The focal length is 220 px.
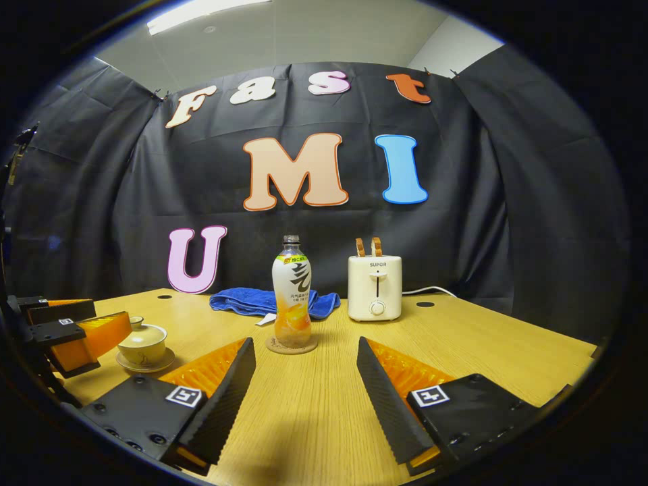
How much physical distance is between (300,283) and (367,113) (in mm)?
788

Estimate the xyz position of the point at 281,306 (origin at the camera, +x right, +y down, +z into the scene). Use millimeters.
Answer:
(-69, 117, 333)

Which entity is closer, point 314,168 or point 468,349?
point 468,349

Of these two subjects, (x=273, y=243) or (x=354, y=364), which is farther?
(x=273, y=243)

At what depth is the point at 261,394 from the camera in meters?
0.191

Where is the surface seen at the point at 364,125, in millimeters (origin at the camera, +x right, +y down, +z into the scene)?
(161, -510, 706)

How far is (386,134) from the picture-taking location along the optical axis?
0.695 metres

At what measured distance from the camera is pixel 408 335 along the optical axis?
36.8cm

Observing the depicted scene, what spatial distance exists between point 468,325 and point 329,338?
1.013 ft

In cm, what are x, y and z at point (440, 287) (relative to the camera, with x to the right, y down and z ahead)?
(41.7, 17.7, 67.6)

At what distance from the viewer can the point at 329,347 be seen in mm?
342

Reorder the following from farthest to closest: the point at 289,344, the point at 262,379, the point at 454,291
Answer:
1. the point at 454,291
2. the point at 289,344
3. the point at 262,379

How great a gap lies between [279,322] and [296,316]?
0.034m

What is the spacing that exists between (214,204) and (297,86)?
727 mm

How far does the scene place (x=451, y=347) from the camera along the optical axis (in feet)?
0.932

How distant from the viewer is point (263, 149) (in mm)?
738

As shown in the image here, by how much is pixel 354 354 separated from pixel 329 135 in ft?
2.550

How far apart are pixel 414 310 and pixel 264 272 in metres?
0.516

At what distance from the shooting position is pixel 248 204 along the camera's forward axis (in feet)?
2.434

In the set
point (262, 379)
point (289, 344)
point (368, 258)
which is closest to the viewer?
point (262, 379)

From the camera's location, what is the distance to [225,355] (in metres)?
0.106

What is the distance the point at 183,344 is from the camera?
0.982ft

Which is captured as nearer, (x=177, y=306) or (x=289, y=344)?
(x=289, y=344)
